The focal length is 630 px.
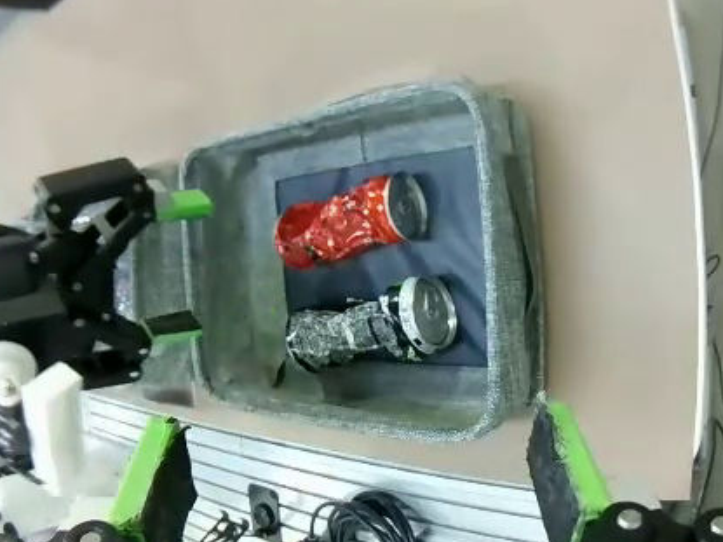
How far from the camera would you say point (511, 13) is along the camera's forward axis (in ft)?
1.381

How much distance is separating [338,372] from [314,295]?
0.229 feet

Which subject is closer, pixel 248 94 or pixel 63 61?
pixel 248 94

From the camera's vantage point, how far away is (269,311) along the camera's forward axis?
57.6 centimetres

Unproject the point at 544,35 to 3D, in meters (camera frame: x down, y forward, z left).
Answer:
(-0.163, 0.407, -0.128)

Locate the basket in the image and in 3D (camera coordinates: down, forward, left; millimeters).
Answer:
[509, 274], at (2, 377, -90)

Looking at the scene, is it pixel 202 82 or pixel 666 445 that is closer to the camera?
pixel 666 445

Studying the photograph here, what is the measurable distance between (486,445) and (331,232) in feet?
0.652

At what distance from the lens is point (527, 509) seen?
0.585 metres

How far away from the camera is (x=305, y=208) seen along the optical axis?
20.02 inches

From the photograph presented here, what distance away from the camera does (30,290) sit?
0.307 m

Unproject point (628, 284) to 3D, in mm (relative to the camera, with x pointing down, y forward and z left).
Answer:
(10, 389, -174)

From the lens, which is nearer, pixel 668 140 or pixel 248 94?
pixel 668 140

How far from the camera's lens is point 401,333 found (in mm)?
437

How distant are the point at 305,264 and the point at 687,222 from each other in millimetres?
296

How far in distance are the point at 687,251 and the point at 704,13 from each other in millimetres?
943

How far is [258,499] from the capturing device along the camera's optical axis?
2.757 ft

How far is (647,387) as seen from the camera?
0.385 m
